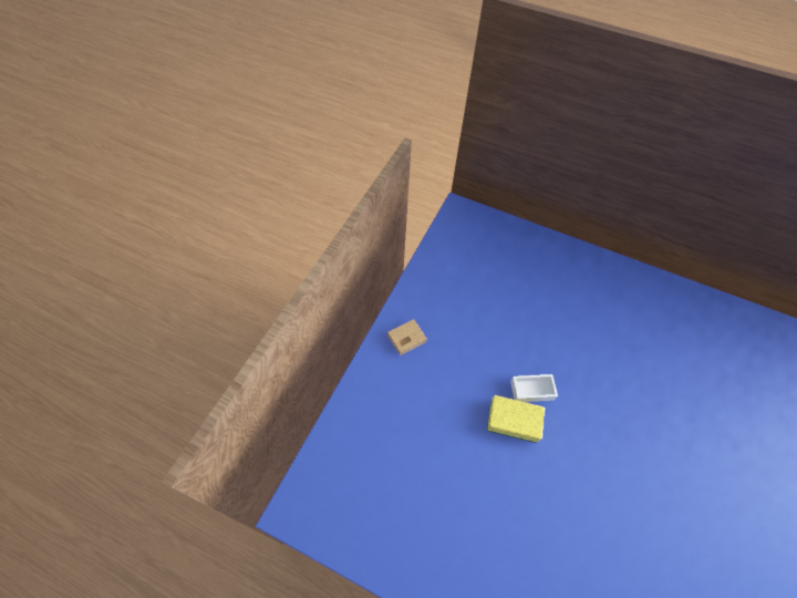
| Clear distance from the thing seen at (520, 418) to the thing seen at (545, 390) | 7 mm |
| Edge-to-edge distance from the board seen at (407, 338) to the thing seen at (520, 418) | 192 mm |
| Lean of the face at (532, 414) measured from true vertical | 90 degrees |
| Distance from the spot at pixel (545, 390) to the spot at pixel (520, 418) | 103 mm |
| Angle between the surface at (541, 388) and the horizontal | 0 degrees |
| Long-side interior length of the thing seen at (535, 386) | 78 mm |
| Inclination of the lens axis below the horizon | 58 degrees |
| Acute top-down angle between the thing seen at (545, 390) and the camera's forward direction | 84 degrees |
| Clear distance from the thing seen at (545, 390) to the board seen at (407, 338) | 203 mm |
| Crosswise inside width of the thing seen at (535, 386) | 41 mm |
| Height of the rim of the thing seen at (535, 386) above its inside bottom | 22 mm |
